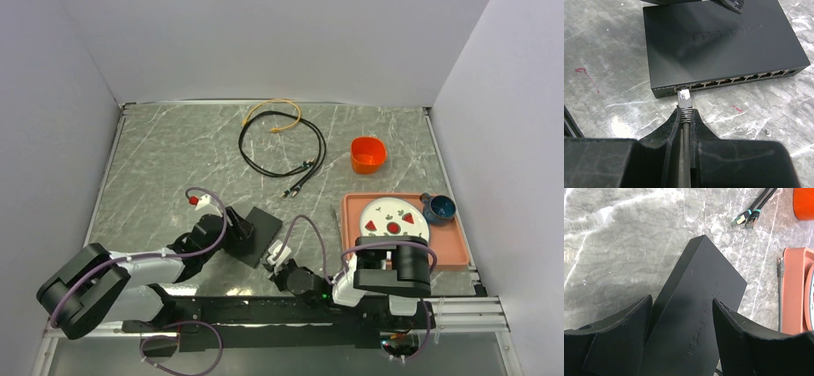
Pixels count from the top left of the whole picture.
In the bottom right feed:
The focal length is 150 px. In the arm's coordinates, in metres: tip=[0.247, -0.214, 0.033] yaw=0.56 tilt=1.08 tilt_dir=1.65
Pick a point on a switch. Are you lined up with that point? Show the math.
Switch: at (700, 305)
Where the gripper would land if lowered vertically: (682, 301)
Gap right in the image ~ 0.023 m
Gap up in the image ~ -0.006 m
Image right, in the arm's axes = (cos(yaw), sin(yaw)) = (cos(0.56), sin(0.56)) = (0.847, 0.531)
Image up, in the arm's axes = (-sin(yaw), cos(yaw)) = (-0.531, 0.847)
Move = gap right * image right + gap up * image up = 0.023 * (0.847, 0.531) + (-0.006) * (-0.531, 0.847) = (0.023, 0.007) m
New position = tip + move = (0.247, -0.214) + (0.023, 0.007) = (0.270, -0.207) m
Length of the move = sqrt(0.023**2 + 0.007**2) = 0.024 m
Lined up (within 0.02 m)? 0.024 >= 0.02, so no
